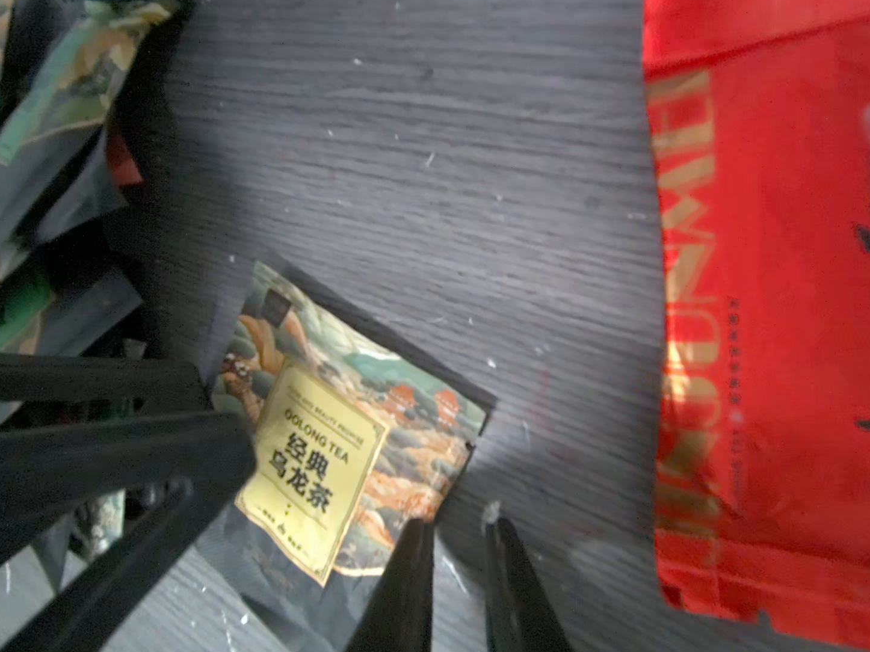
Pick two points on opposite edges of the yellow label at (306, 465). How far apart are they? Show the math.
Actual span ≈ 4.8 cm
Edges: (275, 543), (337, 392)
Span in pixels = √((337 − 275)² + (543 − 392)²) = 163 px
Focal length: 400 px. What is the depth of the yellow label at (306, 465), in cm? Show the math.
Depth = focal length × actual span ÷ span in pixels = 400 × 4.8 ÷ 163 = 11.8 cm
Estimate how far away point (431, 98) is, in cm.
10.1
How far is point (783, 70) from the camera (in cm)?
6.5
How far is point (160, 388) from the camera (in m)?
0.115
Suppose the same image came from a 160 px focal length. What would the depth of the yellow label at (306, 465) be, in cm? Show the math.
Depth = focal length × actual span ÷ span in pixels = 160 × 4.8 ÷ 163 = 4.7 cm
